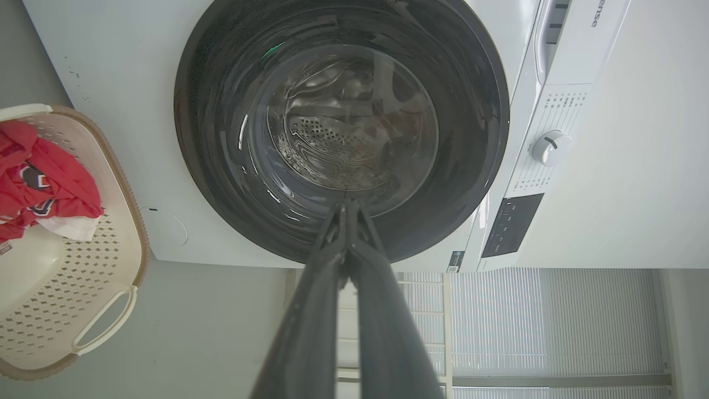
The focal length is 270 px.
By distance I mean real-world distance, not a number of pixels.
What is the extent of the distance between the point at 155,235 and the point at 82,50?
367 millimetres

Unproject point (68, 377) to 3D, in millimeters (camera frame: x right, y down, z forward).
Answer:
(-504, 332, 445)

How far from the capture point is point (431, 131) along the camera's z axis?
17.61 inches

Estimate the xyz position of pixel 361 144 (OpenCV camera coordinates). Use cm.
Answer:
(1.6, -8.5, 50.3)

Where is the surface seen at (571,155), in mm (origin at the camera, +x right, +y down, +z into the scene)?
(403, -65, 490)

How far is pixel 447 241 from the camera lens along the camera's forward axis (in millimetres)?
554

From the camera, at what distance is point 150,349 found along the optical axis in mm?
646

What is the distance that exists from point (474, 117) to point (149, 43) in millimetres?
473

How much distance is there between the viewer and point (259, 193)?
1.606 ft

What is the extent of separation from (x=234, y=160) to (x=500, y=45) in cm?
43.3

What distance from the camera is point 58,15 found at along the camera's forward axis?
356 millimetres

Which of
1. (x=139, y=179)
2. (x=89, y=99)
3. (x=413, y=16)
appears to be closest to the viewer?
(x=413, y=16)

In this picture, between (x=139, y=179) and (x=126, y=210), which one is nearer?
(x=126, y=210)

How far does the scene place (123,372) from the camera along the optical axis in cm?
56.6

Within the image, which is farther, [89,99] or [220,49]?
[89,99]

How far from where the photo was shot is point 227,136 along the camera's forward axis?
432 mm

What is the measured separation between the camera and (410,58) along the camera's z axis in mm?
373

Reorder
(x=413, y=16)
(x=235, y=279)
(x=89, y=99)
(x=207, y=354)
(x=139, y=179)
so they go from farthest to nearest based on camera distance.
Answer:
(x=235, y=279), (x=207, y=354), (x=139, y=179), (x=89, y=99), (x=413, y=16)

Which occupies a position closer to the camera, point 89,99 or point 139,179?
point 89,99

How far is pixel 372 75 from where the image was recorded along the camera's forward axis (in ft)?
1.395

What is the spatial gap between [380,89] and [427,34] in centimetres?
11.4

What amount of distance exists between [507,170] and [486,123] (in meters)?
0.126

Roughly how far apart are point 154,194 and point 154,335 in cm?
39.6
